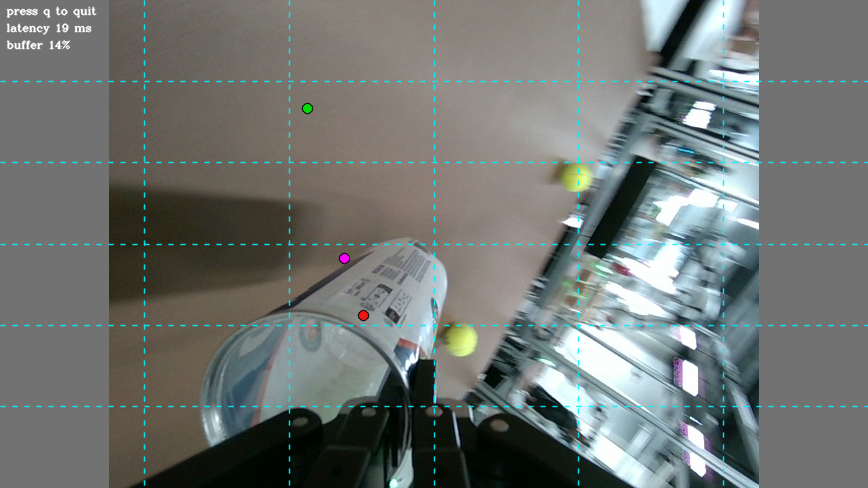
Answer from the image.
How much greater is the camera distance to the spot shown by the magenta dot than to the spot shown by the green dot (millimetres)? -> 128 mm
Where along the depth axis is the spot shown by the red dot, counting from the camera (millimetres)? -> 163 mm
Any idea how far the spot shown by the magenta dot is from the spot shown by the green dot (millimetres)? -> 170 mm
